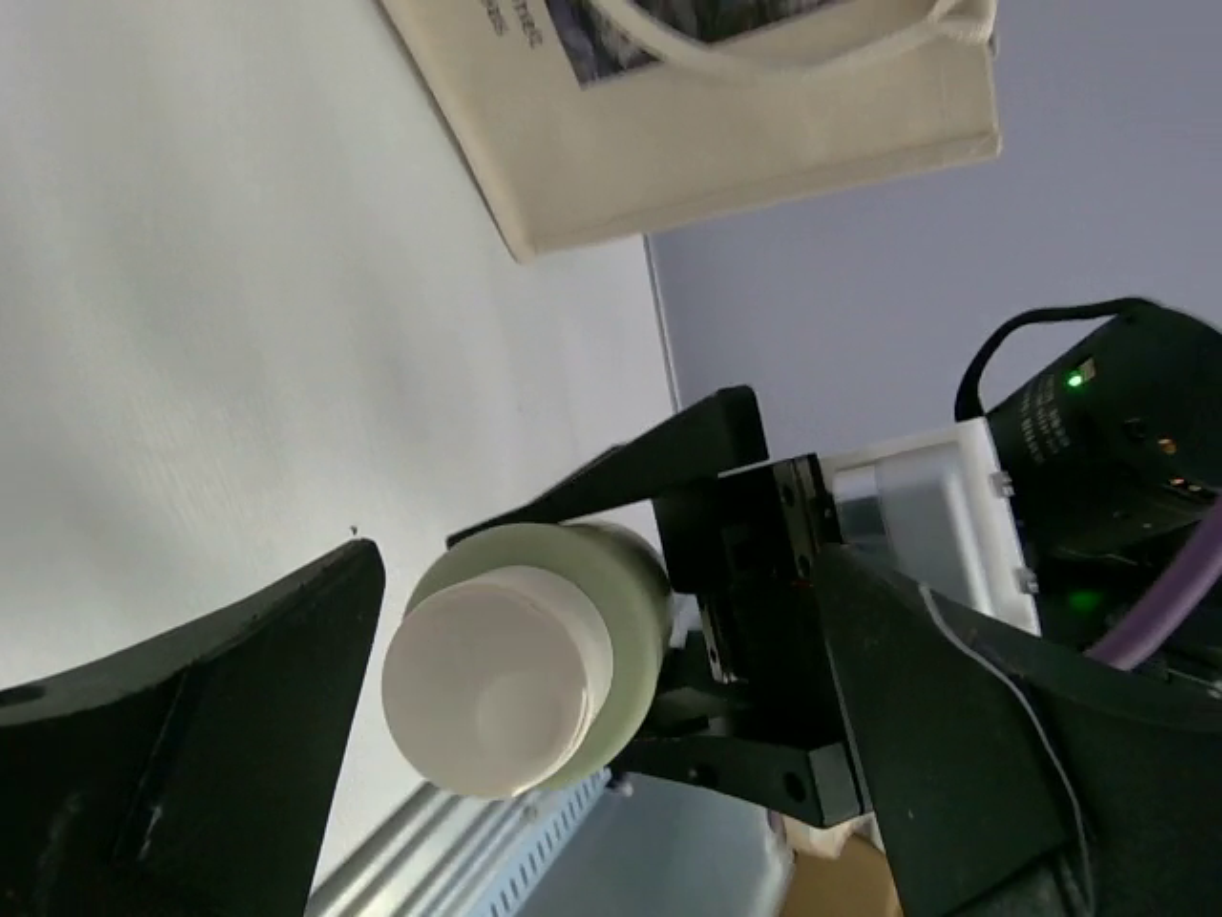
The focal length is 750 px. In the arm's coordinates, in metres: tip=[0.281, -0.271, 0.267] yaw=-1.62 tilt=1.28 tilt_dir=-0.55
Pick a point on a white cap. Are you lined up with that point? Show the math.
White cap: pixel (527, 673)
Spot straight below the gripper: (37, 556)
Gap right in the image ≈ -0.010 m (as if seen from straight overhead; perspective puts the point's pixel right of the landing spot)
Gap up in the image ≈ -0.022 m
Image right, in the arm's axes = (cos(yaw), sin(yaw)) = (cos(-1.62), sin(-1.62)) = (-0.049, -0.999)
Image up, in the arm's axes = (-sin(yaw), cos(yaw)) = (0.999, -0.049)
Move = gap right × image right + gap up × image up = -0.010 × (-0.049, -0.999) + (-0.022) × (0.999, -0.049) = (-0.021, 0.011) m
Goal = tip + move = (0.281, -0.271) + (-0.021, 0.011) = (0.260, -0.260) m
Length of the move = √((-0.021)² + 0.011²) = 0.024 m
Lined up (within 0.02 m)? 0.024 ≥ 0.02, so no
